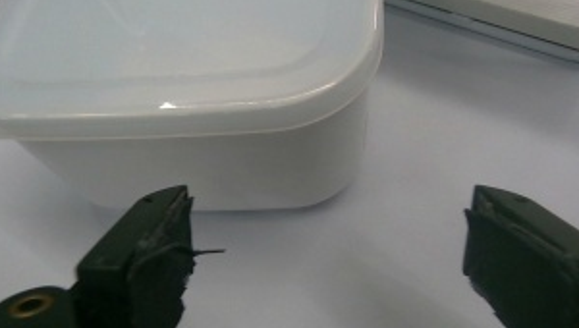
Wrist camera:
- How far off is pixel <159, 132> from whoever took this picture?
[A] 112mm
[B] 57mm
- [A]
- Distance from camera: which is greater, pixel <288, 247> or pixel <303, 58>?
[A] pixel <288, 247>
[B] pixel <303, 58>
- [A]
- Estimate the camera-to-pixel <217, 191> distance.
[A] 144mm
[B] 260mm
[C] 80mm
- [A]
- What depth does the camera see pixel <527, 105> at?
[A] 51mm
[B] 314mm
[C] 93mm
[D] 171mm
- [D]
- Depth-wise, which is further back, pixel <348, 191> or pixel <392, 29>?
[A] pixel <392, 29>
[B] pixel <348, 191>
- [A]
